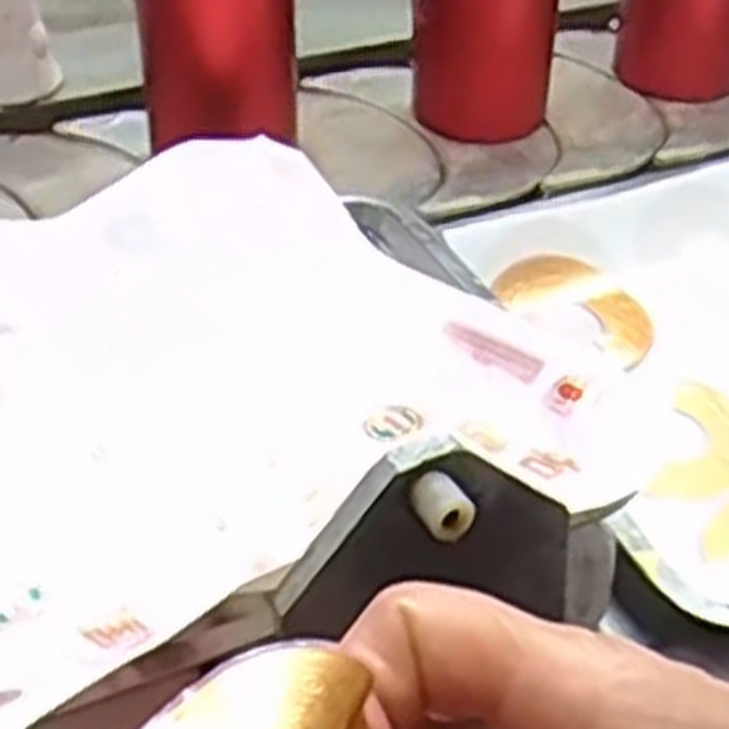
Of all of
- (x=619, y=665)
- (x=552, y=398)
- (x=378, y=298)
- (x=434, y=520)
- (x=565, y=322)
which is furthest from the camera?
(x=565, y=322)

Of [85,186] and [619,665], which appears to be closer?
[619,665]

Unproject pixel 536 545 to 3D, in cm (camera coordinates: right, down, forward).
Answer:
(5.5, 5.8, 40.4)

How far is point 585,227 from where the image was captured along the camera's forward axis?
67.2 cm

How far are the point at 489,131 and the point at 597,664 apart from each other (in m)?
0.584

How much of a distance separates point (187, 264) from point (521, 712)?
405 millimetres

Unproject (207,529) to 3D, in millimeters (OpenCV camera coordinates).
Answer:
(-58, 61, 469)

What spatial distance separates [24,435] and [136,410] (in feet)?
0.149

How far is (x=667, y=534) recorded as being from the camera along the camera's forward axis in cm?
50.5

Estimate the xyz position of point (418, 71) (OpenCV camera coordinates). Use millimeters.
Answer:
(33, -180, 772)

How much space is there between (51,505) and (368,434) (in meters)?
0.123

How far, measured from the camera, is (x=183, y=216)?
612 mm

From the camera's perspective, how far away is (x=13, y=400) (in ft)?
1.718

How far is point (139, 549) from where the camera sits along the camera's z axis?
0.457 metres

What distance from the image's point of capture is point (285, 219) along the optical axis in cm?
61.6

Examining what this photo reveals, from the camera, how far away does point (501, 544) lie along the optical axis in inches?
15.54

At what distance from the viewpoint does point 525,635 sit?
22.3 cm

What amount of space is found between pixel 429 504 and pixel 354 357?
0.188m

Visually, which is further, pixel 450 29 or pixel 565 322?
pixel 450 29

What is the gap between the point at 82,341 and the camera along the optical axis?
553 millimetres

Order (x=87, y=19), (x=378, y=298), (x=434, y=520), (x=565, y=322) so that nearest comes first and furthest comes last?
(x=434, y=520), (x=378, y=298), (x=565, y=322), (x=87, y=19)

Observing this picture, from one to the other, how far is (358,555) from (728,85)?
0.556 metres

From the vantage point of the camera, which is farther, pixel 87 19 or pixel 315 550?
pixel 87 19
